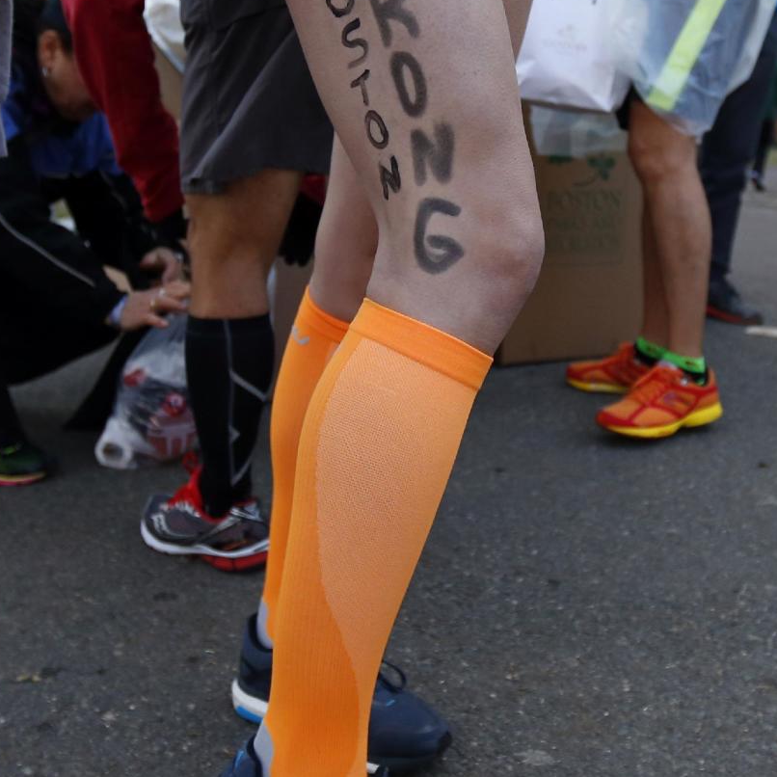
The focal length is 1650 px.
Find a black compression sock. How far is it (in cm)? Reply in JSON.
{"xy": [227, 399], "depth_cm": 168.3}
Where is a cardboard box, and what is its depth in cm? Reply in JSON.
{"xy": [581, 240], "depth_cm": 258.7}
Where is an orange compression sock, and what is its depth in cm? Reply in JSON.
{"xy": [355, 547], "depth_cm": 109.6}
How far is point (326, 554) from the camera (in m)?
1.102
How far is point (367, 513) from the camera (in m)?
1.092
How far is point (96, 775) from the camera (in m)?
1.349
